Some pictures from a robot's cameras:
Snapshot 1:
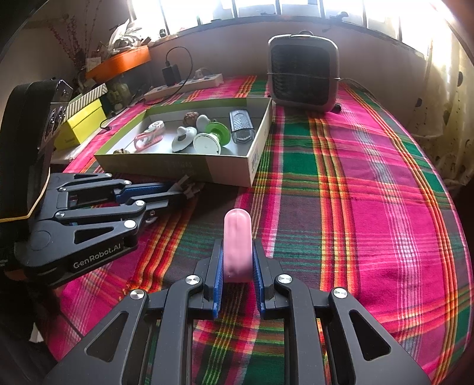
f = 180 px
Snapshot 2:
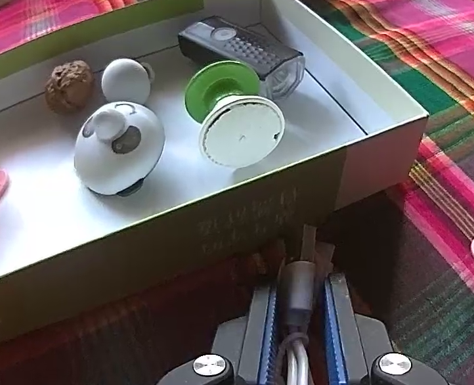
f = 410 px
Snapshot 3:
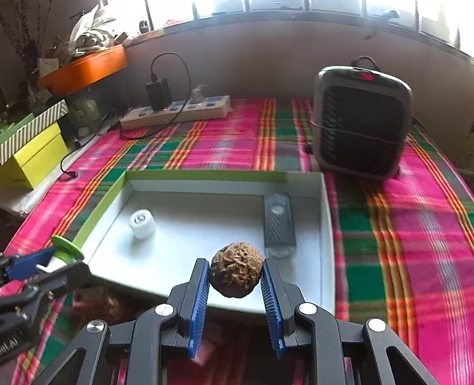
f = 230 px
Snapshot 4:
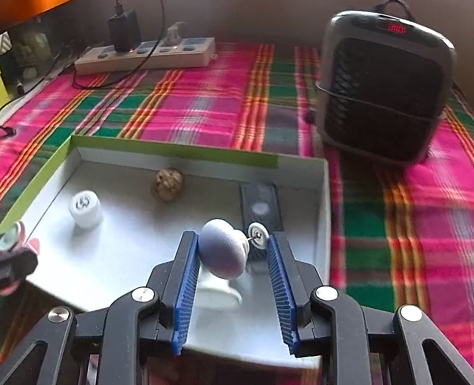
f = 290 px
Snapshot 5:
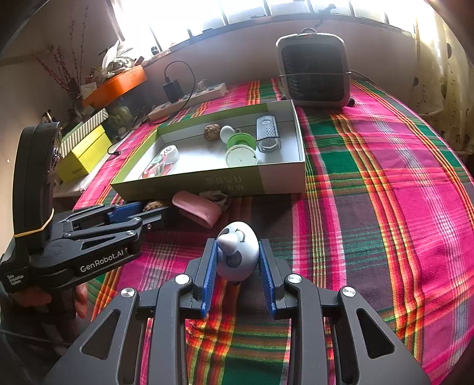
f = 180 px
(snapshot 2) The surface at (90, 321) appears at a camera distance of 130 mm.
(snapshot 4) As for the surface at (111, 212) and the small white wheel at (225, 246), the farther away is the surface at (111, 212).
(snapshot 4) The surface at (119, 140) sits 235 mm from the camera.
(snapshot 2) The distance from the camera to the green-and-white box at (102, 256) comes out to 111 mm.
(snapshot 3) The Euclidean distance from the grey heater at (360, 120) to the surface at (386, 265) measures 151 mm.
